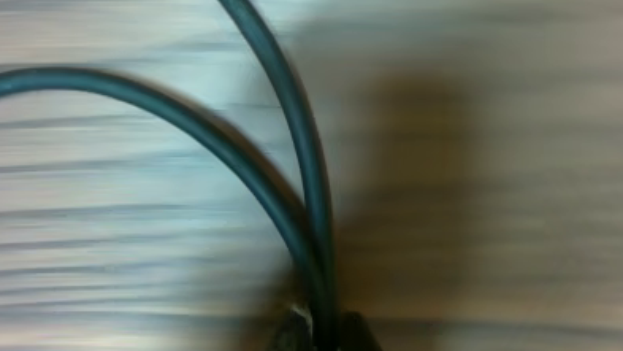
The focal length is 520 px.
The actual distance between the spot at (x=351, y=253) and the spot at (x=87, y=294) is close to 5 cm.
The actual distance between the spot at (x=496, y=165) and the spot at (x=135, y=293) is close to 7 cm.
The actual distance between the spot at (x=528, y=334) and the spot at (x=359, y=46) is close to 6 cm.
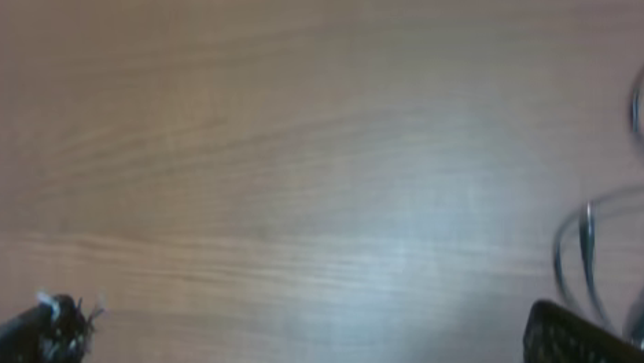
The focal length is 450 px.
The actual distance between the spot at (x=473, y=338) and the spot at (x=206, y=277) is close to 24 cm.
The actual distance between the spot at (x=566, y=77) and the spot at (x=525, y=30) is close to 6 cm.
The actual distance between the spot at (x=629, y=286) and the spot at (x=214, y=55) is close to 44 cm.
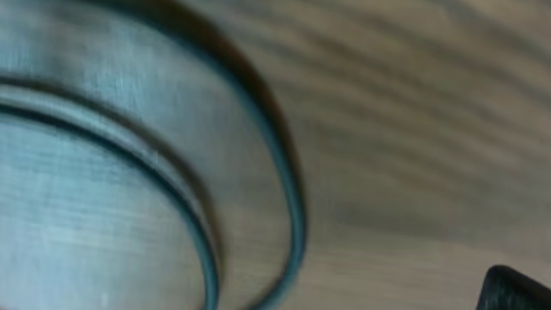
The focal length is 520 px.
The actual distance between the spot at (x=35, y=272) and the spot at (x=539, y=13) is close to 15 cm.
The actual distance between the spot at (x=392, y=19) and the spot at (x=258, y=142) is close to 4 cm.
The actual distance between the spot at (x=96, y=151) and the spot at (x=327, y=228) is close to 7 cm.
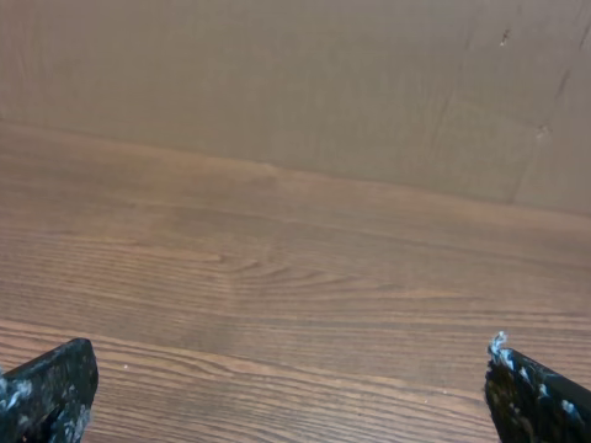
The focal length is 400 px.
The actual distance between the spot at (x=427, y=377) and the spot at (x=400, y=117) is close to 39 cm.
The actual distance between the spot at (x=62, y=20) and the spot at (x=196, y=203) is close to 34 cm.
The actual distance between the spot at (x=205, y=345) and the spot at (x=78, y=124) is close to 49 cm.
